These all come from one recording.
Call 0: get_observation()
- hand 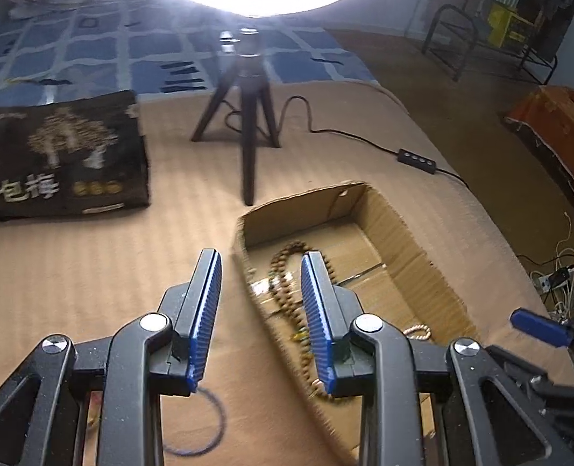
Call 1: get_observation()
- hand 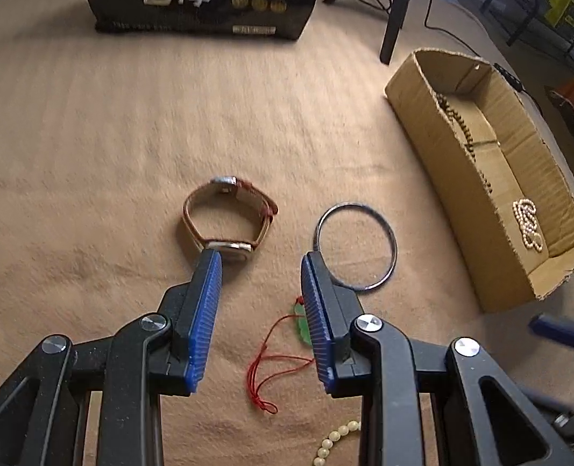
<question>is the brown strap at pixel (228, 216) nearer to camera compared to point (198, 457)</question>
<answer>Nope.</answer>
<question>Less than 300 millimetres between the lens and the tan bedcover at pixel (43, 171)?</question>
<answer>Yep.</answer>
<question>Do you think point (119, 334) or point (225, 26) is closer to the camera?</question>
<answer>Point (119, 334).</answer>
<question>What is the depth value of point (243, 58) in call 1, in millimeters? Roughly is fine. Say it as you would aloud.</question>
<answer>Two hundred ninety-six millimetres.</answer>
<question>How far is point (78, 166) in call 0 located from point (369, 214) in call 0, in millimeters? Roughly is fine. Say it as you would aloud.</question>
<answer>Three hundred thirty-one millimetres.</answer>
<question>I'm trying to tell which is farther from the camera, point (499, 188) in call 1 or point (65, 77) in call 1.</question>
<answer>Point (499, 188) in call 1.</answer>
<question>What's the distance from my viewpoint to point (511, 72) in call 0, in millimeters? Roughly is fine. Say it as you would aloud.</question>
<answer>Two thousand fifty-three millimetres.</answer>
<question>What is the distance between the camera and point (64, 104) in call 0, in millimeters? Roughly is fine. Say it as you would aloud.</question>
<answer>Two hundred thirty-six millimetres.</answer>
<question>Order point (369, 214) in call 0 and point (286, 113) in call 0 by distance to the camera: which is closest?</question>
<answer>Point (369, 214) in call 0.</answer>
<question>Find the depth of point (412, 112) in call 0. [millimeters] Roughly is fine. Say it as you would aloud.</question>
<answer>One thousand two hundred sixty-three millimetres.</answer>
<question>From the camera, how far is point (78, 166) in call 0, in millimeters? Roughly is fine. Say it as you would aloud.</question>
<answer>Two hundred ninety-one millimetres.</answer>
